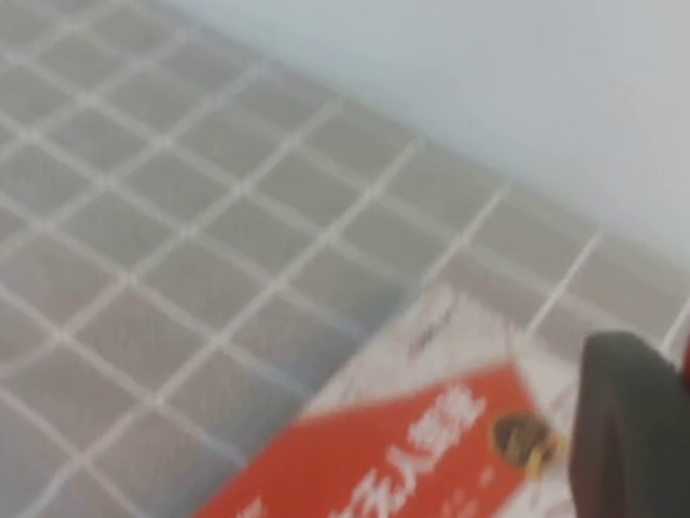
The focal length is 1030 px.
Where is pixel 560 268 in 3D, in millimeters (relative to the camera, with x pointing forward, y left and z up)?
(458, -93, -4)

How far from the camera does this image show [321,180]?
475 mm

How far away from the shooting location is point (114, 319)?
1.310 ft

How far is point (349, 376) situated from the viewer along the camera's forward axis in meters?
0.379

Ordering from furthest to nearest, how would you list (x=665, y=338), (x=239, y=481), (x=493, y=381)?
(x=665, y=338)
(x=493, y=381)
(x=239, y=481)

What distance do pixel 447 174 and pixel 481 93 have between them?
0.041 meters

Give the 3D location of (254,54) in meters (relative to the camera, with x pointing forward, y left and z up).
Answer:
(0.539, 0.047, 0.108)

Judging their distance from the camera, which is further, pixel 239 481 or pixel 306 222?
pixel 306 222

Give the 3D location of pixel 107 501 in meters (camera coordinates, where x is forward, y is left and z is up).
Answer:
(0.345, 0.079, -0.081)

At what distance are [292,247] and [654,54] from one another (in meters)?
0.169

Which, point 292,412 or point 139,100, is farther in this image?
point 139,100

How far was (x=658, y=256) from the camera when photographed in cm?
47.7

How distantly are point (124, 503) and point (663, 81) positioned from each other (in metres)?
0.273

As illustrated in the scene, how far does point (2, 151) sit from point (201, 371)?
0.499 ft

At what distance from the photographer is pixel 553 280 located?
0.452m

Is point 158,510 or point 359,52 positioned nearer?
point 158,510

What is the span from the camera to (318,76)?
1.752 feet

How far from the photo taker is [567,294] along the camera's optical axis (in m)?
0.447

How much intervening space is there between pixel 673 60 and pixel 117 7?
0.290 m

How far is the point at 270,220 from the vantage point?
1.481 ft

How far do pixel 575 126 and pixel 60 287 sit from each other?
23.7 cm

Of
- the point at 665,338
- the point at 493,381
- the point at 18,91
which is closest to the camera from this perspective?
the point at 493,381

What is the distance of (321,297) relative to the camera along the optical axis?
1.389ft
